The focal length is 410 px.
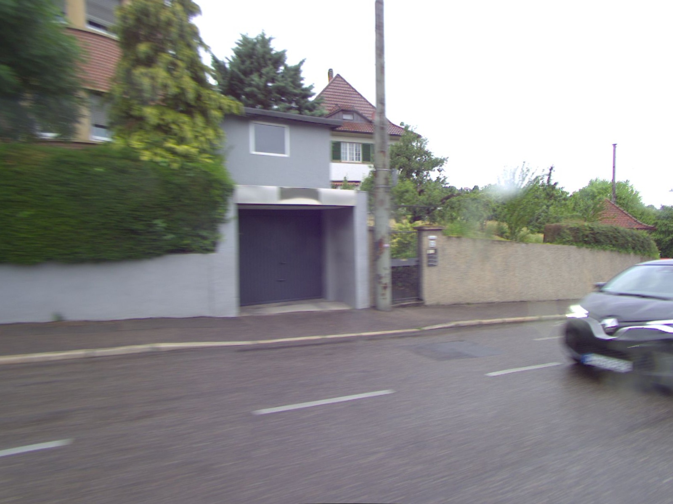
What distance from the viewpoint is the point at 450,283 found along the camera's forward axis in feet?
37.0

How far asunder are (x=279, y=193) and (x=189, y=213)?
73.9 inches

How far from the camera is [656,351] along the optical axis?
494 cm

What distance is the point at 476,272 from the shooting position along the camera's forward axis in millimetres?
11776

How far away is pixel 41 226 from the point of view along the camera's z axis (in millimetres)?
6861

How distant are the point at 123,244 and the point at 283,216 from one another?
12.7 ft

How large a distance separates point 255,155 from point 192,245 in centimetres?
332

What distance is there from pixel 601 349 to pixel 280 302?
670 cm

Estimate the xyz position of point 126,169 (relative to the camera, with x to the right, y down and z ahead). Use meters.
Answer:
(-3.68, -1.39, 7.45)

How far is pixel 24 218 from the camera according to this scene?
6769mm

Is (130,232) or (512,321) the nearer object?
(130,232)

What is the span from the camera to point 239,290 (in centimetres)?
994

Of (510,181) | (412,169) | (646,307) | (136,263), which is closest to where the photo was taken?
(646,307)

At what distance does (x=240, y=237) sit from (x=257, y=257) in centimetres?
63

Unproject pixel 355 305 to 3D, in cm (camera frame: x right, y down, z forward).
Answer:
(46, 123, 984)

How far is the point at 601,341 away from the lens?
17.7 feet

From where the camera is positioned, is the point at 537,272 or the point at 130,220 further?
the point at 537,272

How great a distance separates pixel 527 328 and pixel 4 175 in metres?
9.65

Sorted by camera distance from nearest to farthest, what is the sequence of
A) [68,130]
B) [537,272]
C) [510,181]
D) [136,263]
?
[136,263] < [68,130] < [537,272] < [510,181]

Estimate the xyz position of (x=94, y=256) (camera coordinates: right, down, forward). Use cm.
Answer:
(-415, 7, 728)

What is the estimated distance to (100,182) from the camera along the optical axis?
724cm

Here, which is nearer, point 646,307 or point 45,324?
point 646,307

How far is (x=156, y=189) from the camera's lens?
764cm
